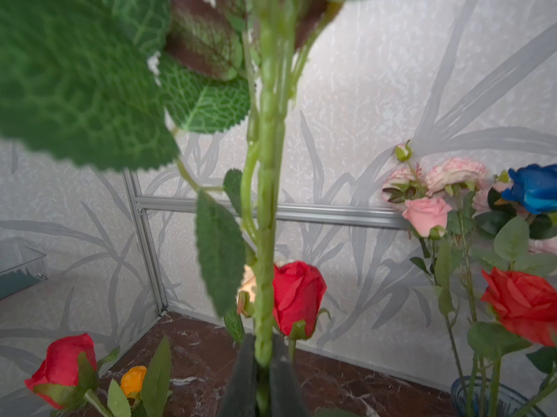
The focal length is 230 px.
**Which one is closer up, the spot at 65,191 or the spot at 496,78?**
spot at 496,78

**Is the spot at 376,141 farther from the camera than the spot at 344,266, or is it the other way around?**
spot at 344,266

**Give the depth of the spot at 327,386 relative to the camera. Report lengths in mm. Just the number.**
570

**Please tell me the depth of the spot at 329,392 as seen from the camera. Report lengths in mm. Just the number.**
556

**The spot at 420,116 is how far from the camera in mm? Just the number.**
454

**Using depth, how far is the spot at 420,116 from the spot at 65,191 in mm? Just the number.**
838

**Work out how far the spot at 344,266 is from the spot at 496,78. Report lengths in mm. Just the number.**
422

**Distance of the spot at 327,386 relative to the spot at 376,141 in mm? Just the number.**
537

